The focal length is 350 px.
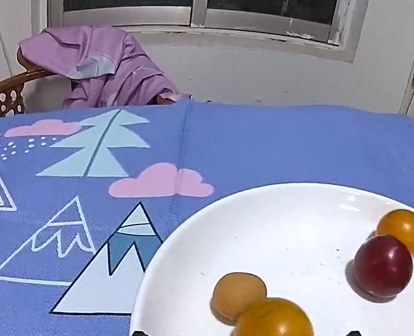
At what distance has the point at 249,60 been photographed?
48.32 inches

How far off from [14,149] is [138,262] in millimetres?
226

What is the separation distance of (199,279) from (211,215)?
42 millimetres

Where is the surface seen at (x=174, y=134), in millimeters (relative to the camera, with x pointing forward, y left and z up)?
(368, 34, 36)

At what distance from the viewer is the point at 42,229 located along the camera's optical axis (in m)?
0.242

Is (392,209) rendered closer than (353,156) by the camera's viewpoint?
Yes

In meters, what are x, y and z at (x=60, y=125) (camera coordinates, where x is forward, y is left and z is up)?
(0.385, 0.172, 0.057)

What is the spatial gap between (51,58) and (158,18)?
1.627 feet

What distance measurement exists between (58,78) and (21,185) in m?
0.970

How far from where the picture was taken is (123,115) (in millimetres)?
410

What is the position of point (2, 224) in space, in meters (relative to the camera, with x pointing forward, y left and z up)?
(0.245, 0.165, -0.036)

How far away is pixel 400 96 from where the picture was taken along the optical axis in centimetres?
130.9

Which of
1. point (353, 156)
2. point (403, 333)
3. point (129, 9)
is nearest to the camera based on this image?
point (403, 333)

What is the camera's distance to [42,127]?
38.2 cm

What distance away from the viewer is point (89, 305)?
0.615 ft

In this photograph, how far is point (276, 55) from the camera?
1.222 metres

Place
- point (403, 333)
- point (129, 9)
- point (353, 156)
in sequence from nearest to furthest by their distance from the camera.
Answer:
point (403, 333) → point (353, 156) → point (129, 9)

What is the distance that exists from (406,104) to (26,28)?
1.515 metres

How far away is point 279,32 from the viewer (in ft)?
4.180

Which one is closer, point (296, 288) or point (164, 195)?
point (296, 288)

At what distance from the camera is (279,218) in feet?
0.778

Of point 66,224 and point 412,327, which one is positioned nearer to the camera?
point 412,327

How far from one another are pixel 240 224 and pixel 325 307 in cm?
7.6
